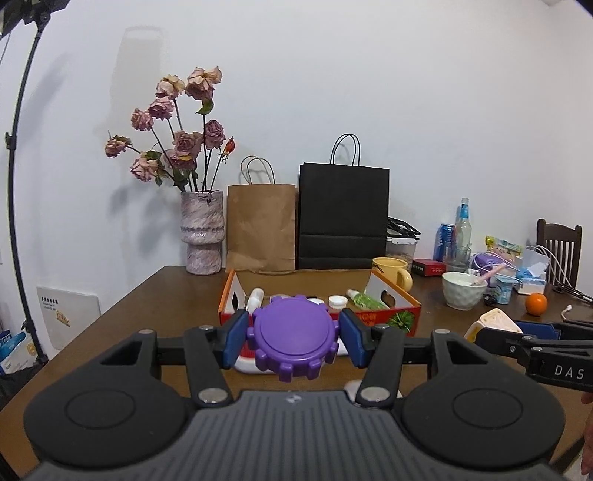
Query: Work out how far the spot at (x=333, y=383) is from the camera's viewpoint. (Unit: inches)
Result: about 13.4in
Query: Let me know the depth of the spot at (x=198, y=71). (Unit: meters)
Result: about 0.485m
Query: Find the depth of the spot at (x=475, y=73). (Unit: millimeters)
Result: about 771mm
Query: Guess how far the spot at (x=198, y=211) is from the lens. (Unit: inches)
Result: about 28.6in
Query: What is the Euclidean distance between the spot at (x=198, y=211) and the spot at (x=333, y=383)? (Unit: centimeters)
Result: about 57.5cm
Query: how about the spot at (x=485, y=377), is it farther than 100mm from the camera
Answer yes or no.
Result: no
